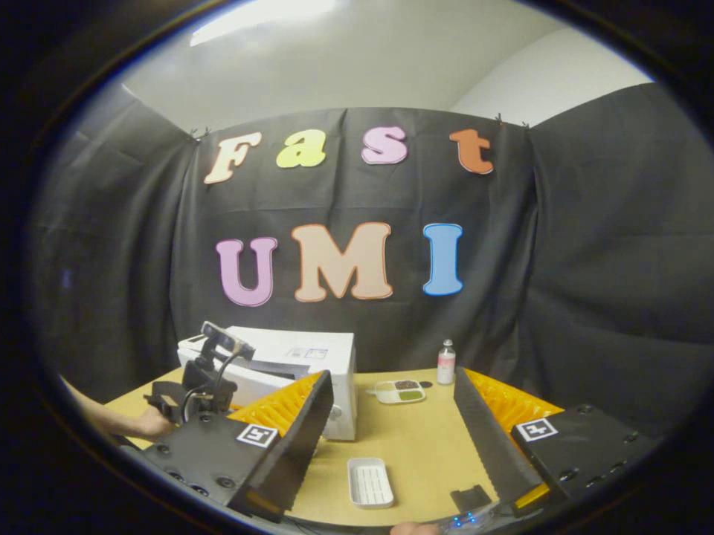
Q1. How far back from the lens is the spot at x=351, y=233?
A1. Maybe 980 mm.

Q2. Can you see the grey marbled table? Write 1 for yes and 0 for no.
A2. 0

